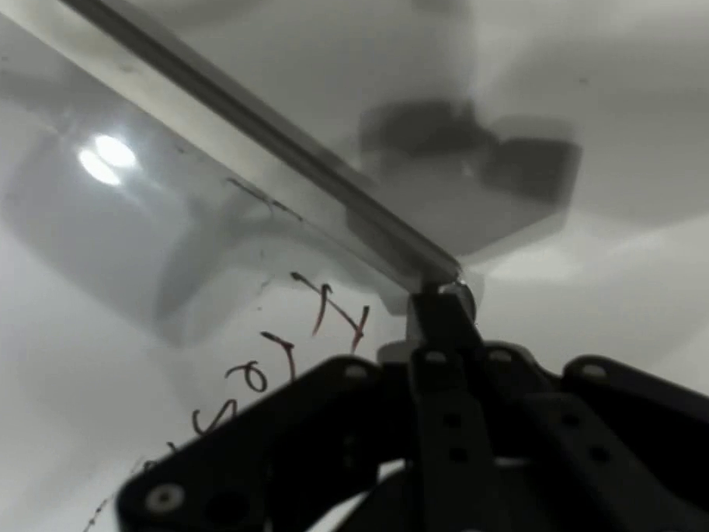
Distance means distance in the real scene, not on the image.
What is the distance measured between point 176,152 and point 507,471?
12.0 centimetres

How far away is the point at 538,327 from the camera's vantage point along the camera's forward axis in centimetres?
19.5

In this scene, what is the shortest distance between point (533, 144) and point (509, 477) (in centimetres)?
10.3

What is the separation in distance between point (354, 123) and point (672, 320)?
0.128 meters

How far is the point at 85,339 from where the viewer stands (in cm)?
18.4

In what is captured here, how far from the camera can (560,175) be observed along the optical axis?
171 millimetres

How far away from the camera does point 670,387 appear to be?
0.118m

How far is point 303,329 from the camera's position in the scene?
189mm

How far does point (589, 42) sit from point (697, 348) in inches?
4.56

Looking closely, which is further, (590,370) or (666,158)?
(666,158)

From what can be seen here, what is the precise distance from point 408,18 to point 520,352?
0.087 m

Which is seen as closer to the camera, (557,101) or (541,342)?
(557,101)

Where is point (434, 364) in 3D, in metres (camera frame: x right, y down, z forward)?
(0.017, 0.022, 0.125)

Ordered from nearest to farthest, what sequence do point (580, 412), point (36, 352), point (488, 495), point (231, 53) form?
point (488, 495)
point (580, 412)
point (231, 53)
point (36, 352)

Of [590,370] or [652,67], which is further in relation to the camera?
[652,67]

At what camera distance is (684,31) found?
15.5 cm

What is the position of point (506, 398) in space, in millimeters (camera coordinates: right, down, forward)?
(29, 26, 112)

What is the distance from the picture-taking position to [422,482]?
0.080m

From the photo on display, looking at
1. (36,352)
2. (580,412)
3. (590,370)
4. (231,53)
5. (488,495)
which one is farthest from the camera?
(36,352)

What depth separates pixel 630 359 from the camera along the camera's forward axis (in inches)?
8.04

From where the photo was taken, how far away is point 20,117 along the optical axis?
0.497 ft

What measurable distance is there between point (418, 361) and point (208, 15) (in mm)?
100

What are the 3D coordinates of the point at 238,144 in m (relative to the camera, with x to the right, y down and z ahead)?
(-0.032, -0.034, 0.156)
